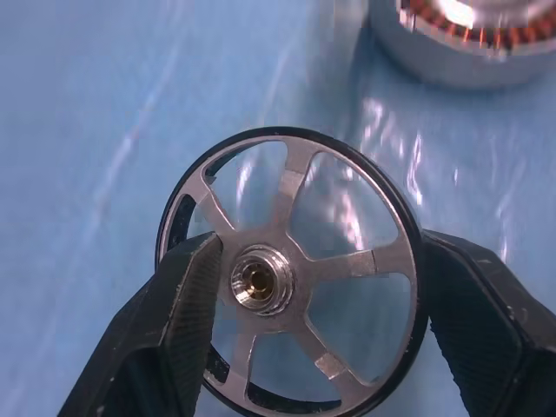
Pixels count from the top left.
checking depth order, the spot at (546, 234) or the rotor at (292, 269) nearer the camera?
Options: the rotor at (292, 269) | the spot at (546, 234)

the rotor at (292, 269)

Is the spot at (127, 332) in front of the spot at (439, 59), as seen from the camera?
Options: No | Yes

Yes

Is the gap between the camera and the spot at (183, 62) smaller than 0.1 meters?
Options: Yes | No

No

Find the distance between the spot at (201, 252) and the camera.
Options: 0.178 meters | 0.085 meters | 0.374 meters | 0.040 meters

0.085 meters

